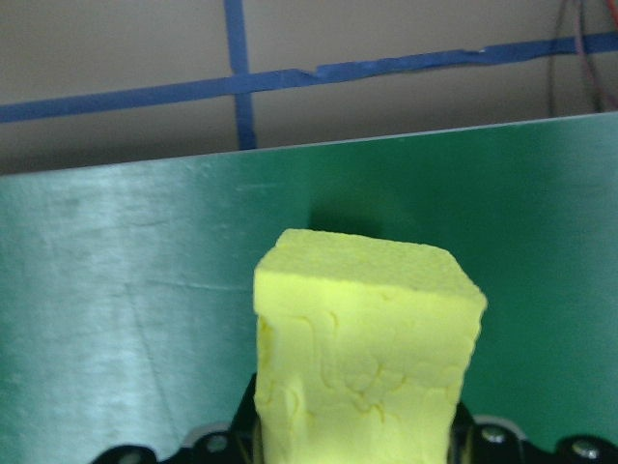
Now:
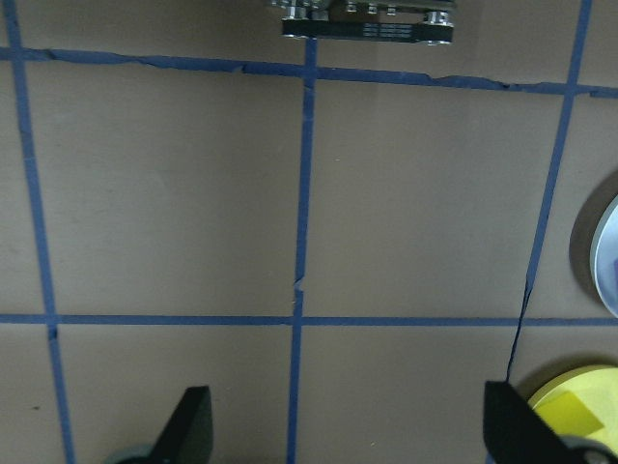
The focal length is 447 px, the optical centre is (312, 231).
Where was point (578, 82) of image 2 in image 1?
out of view
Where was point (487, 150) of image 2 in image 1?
out of view
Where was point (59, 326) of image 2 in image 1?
out of view
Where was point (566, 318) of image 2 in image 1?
out of view
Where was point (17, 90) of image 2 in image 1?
out of view
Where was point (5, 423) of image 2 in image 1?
out of view
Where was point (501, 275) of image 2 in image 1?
out of view
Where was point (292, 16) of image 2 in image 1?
out of view
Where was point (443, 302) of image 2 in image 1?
out of view
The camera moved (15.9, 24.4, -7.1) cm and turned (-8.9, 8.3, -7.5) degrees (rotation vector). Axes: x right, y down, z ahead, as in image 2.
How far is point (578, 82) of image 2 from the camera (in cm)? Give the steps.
In image 1: out of view, so can't triangulate
Depth by eye ≈ 40.7 cm
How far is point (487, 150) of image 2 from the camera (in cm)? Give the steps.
In image 1: out of view, so can't triangulate
Depth by eye ≈ 41.8 cm
